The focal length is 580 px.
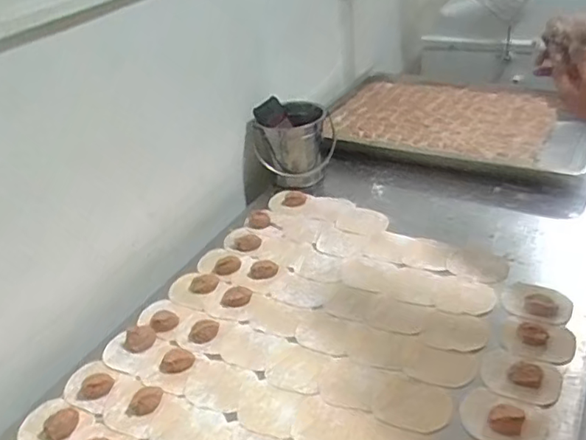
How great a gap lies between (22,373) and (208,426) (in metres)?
0.288

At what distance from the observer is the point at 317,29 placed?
1.427 meters

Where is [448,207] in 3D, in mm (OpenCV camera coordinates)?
(270, -21, 1001)

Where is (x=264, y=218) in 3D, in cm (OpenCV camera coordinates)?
(-5.1, -0.3, 102.7)

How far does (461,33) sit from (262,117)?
80.2 cm

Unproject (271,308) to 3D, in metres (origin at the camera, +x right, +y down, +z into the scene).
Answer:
(-0.031, 0.128, 0.837)

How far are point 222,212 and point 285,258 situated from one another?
0.197 m

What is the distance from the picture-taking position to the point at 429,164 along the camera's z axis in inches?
43.83

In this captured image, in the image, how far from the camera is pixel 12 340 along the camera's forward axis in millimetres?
779

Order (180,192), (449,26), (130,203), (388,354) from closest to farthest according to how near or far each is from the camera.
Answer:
(388,354), (130,203), (180,192), (449,26)

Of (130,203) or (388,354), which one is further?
(130,203)

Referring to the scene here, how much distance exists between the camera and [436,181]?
42.26 inches

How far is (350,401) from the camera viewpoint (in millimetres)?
682

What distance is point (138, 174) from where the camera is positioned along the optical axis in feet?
3.039

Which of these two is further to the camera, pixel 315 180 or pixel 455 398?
pixel 315 180

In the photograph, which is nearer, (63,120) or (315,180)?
(63,120)

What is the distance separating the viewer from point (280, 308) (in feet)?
2.741

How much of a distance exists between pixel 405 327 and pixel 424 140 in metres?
0.509

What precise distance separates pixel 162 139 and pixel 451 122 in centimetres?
61.4

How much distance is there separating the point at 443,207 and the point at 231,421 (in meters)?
0.539

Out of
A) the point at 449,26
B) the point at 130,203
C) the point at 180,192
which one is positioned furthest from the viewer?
the point at 449,26

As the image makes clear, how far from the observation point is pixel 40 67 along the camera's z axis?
0.723 m

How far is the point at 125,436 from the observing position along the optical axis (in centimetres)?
67.2
